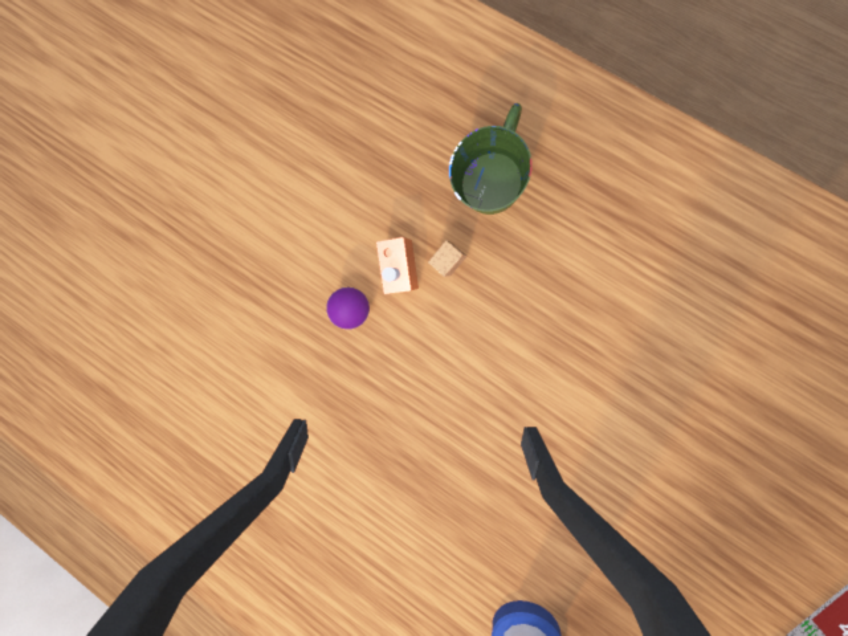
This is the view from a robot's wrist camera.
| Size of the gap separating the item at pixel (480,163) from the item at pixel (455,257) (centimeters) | 4.1 |
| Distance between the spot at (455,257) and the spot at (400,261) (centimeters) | 6.6 |
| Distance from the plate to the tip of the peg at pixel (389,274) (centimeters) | 1.9 |
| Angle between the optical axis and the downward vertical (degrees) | 15 |
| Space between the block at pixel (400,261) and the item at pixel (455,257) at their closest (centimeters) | 2.7 |
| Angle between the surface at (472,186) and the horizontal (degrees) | 0 |
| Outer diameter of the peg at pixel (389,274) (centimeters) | 1.5 |
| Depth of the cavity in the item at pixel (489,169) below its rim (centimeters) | 6.2 |
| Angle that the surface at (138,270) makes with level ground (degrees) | 0 |
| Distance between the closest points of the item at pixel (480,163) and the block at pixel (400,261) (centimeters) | 7.6 |
